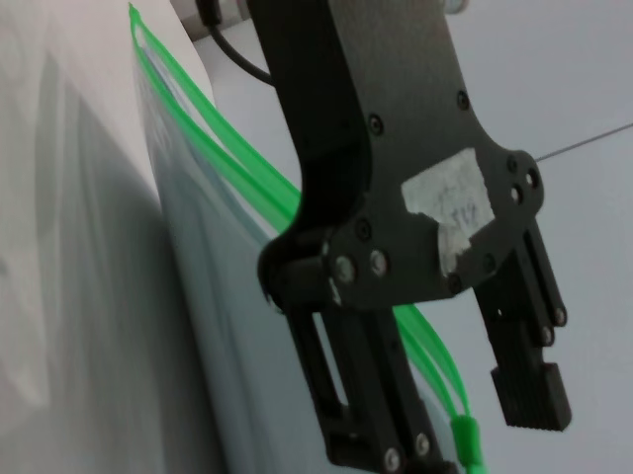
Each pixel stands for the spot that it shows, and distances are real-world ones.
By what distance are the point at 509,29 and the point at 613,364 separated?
347mm

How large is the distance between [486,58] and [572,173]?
0.515ft

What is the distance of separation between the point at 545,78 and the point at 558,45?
0.040 m

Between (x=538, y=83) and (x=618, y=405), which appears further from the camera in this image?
(x=538, y=83)

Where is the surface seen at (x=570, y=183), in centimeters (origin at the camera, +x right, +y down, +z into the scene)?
(20.6, -4.6, 50.3)

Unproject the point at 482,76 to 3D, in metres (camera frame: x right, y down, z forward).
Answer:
(0.154, -0.157, 0.585)

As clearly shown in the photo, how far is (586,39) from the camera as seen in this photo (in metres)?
0.570

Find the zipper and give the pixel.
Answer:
[213, 159]

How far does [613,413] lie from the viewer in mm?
407

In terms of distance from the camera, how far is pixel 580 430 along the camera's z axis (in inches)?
16.03

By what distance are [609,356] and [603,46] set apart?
0.298 metres

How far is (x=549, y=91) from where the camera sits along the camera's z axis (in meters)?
0.555

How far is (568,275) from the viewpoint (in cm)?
46.3

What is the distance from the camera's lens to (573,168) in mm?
510

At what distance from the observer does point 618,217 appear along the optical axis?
1.565ft

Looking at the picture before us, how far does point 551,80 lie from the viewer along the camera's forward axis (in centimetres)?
55.9
